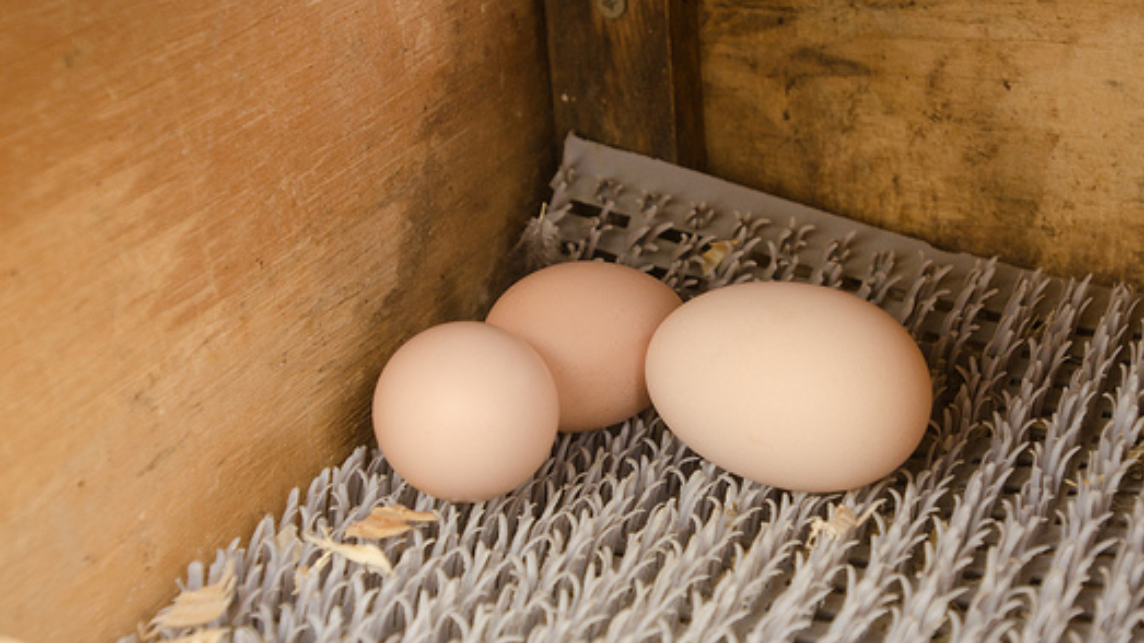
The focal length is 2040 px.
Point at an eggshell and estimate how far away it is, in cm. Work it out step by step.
Position in the image: (790, 386)
Edge pixels: (648, 355), (928, 414)
Size in the image = √((928 - 648)² + (414 - 355)²) = 286 px
Physical size ≈ 6.7 cm
Distance from the camera = focal length × physical size / size in the image = 2040 × 6.7 / 286 = 47.8 cm
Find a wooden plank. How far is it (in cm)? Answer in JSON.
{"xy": [624, 31], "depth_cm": 58.4}
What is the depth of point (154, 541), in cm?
45.7
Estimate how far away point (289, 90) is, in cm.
48.0
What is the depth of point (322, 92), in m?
0.492
